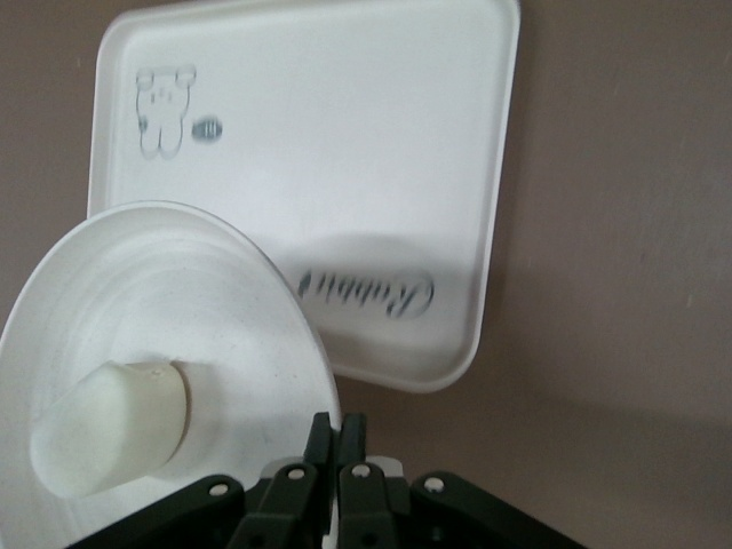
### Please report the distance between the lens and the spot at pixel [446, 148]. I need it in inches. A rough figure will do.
9

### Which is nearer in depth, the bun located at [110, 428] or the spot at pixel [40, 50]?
bun located at [110, 428]

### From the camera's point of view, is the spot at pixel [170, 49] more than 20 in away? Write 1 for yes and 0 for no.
0

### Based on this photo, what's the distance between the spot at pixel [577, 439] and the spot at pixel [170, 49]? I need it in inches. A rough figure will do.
14

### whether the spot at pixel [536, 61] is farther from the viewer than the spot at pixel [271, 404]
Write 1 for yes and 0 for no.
1

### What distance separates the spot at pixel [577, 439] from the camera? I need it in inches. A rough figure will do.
8

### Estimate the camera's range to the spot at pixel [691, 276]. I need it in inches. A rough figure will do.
8

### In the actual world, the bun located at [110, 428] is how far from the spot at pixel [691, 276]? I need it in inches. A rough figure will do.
10

